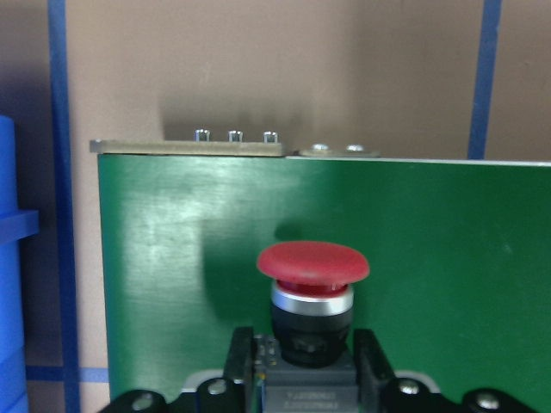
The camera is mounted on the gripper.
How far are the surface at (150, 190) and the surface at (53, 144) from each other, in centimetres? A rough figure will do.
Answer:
11
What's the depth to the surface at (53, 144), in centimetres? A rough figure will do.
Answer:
23
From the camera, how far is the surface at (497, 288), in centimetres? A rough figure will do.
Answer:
18
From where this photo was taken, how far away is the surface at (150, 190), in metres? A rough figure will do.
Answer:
0.17
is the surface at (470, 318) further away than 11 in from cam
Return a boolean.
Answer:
false
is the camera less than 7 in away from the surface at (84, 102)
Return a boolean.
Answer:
false
